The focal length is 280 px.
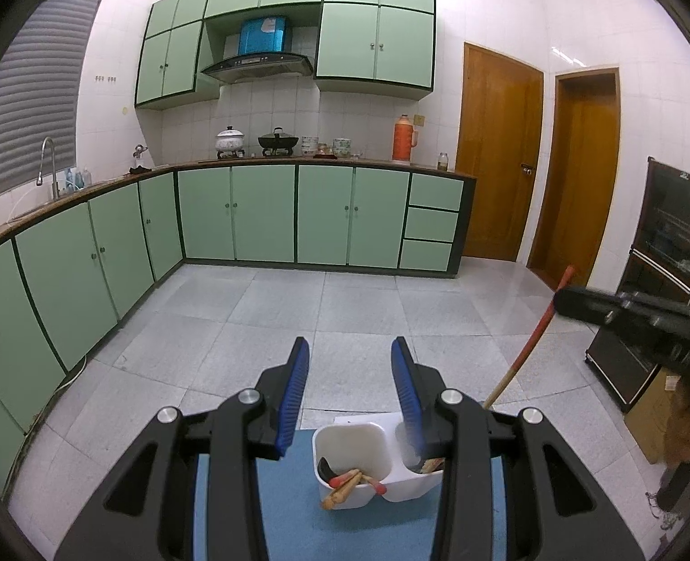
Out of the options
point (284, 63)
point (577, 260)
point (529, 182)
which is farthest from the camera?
point (529, 182)

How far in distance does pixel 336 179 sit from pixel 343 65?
801 mm

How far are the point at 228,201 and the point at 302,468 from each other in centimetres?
181.7

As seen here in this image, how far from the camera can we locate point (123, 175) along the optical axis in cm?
126.0

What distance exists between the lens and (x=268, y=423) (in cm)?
7.5

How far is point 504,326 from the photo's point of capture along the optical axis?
147.3 cm

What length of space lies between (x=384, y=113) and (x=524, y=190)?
150.3 centimetres

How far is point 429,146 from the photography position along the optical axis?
202.9 centimetres

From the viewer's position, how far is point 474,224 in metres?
2.339

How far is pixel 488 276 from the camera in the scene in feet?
6.904

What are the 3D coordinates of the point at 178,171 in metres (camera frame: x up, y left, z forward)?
(0.785, 1.211, 1.632)

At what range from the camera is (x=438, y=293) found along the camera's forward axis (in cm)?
179.8

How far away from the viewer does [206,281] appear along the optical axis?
1.746m

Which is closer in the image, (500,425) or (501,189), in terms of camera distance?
(500,425)

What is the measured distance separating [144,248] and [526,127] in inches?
126.31

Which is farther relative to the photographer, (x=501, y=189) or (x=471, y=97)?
(x=501, y=189)

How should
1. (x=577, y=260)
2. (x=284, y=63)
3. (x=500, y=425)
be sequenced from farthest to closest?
(x=577, y=260) > (x=284, y=63) > (x=500, y=425)

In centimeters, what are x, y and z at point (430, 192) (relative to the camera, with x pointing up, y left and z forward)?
(57.3, -55.8, 169.3)

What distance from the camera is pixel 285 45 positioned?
1508mm

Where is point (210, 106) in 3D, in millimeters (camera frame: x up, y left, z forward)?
(1506, 1175, 1851)

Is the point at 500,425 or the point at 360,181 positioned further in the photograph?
the point at 360,181

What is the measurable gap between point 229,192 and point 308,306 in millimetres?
965

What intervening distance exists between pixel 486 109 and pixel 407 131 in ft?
3.263
